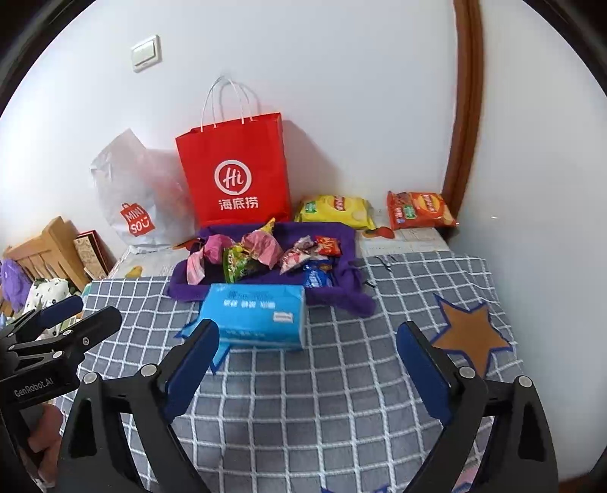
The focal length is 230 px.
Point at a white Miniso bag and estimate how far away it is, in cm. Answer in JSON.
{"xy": [133, 197], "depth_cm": 41.0}
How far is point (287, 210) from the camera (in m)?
0.522
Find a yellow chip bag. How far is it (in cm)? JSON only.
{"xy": [334, 207], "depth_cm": 55.3}
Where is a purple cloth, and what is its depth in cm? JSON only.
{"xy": [342, 296], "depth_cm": 36.1}
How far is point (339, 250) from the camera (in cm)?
44.7
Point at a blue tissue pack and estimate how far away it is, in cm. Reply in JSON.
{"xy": [258, 315], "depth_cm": 30.7}
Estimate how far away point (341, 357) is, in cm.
31.2
